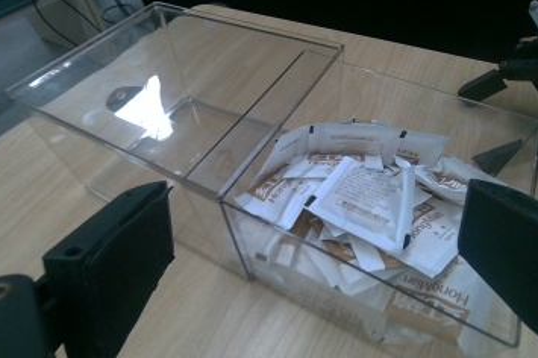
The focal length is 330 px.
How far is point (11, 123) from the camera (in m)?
1.322
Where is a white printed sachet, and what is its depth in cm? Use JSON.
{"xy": [361, 199], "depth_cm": 19.9}
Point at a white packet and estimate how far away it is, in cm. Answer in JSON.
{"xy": [446, 178], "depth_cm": 22.3}
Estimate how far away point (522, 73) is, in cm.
30.9
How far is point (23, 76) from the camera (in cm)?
152.8
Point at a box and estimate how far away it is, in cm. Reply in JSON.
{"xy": [170, 103], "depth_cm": 37.7}
